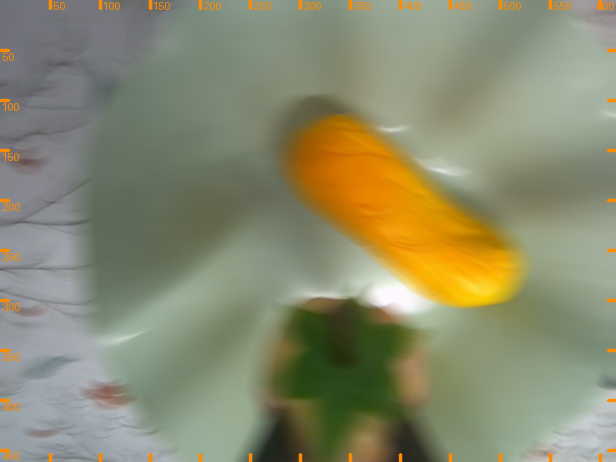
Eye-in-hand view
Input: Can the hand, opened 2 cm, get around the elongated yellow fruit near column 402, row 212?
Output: no
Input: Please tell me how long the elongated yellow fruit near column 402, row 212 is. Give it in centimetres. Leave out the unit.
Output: 11.6
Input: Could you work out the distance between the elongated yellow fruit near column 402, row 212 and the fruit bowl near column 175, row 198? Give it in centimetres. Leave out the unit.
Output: 9.6
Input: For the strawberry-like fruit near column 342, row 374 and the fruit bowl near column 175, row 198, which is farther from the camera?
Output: fruit bowl
